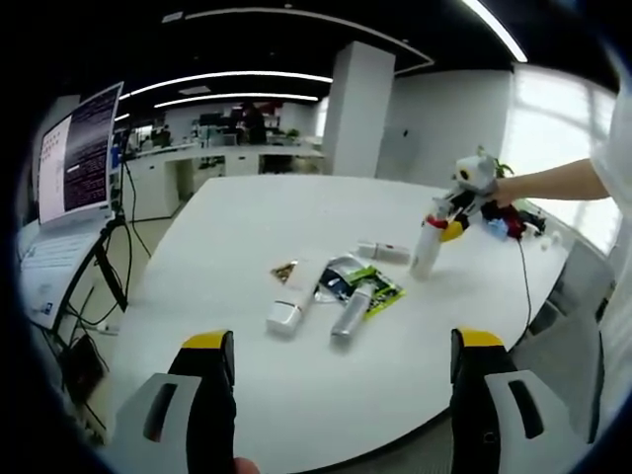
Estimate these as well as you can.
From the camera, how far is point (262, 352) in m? approx. 0.225 meters
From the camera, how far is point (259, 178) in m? approx. 0.976 meters
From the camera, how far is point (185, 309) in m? approx. 0.248 meters
